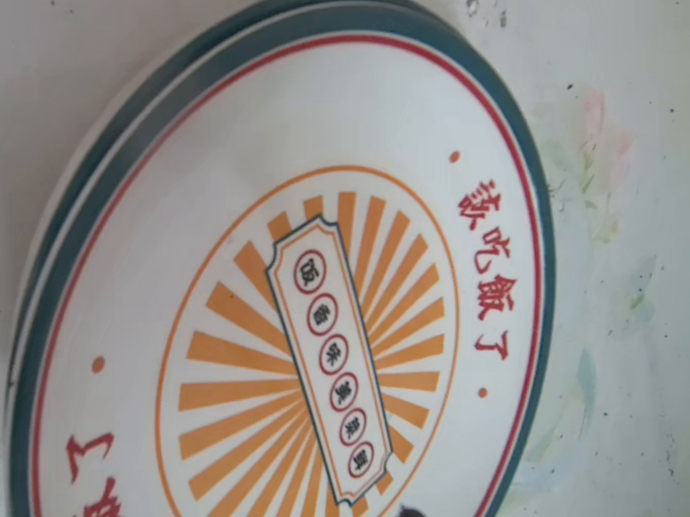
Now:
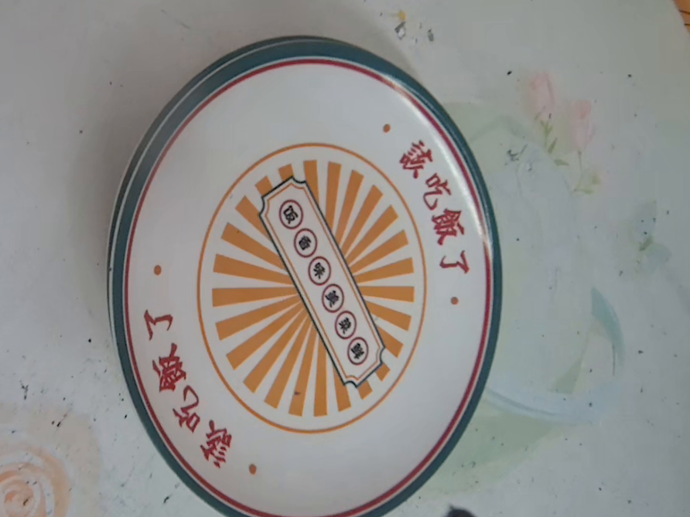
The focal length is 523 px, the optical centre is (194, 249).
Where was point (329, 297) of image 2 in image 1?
[340, 390]
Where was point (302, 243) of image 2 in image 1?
[317, 315]
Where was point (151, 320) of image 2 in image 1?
[77, 449]
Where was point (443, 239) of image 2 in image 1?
[486, 313]
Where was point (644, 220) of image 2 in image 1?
[643, 276]
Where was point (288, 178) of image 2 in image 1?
[314, 217]
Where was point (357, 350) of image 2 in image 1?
[361, 458]
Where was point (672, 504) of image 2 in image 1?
out of view
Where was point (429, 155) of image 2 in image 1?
[497, 201]
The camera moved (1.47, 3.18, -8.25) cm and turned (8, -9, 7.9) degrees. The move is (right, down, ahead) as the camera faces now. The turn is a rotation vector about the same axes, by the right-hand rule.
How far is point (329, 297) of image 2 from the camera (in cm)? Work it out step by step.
In image 1: (340, 390)
Lens distortion: small, but non-square pixels can throw off triangulation
Depth by eye ≈ 22.2 cm
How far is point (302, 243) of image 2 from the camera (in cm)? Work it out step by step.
In image 1: (317, 315)
Lens distortion: small
Without the rotation = (317, 315) rotated by (-8, 9, -7.9) degrees = (426, 371)
Disparity in y = 371 − 243 = 128 px
Pixels from centre = 371 − 249 = 122 px
Depth = (focal length × move down − pixels from centre × move ahead) ÷ disparity = (523 × 3.18 − 122 × (-8.25)) ÷ 128 = (1663.14 − (-1006.5)) ÷ 128 = 2669.64 ÷ 128 = 20.9 cm
